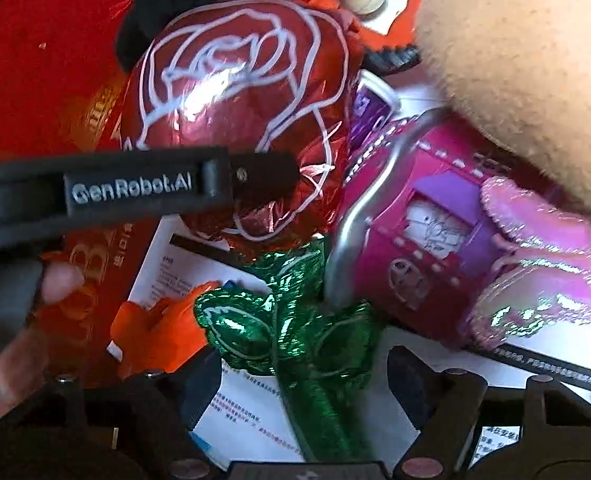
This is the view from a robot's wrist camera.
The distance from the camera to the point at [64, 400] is 7 cm.
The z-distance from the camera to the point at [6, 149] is 23 cm.
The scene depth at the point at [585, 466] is 4 cm.
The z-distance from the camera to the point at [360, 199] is 19 cm.
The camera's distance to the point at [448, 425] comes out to 7 cm.
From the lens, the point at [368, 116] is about 20 cm away.
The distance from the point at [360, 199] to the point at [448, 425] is 13 cm.
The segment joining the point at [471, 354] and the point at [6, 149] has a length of 32 cm.
